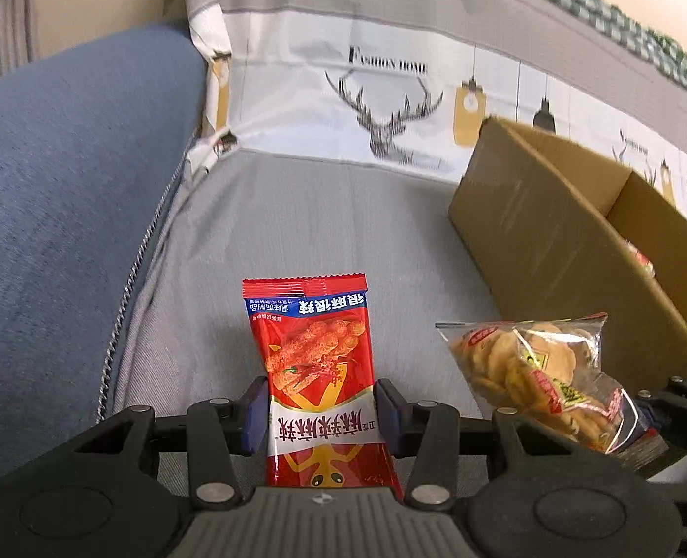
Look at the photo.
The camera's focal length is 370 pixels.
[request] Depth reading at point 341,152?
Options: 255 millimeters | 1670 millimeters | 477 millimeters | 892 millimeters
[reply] 477 millimeters
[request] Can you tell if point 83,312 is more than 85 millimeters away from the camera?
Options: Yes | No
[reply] Yes
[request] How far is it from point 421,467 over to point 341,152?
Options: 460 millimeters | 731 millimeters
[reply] 460 millimeters
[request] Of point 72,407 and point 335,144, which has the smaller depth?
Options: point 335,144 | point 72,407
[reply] point 72,407
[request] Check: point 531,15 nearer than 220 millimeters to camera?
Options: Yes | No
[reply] No
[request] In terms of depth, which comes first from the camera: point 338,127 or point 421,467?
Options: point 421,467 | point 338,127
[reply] point 421,467
